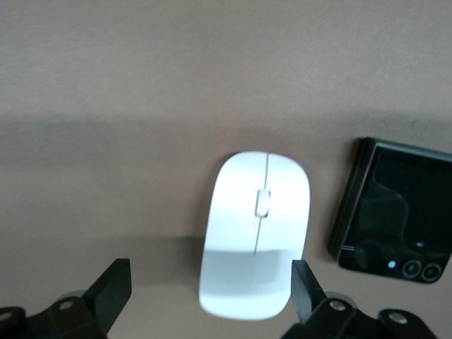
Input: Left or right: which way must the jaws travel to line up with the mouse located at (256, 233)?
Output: Right.
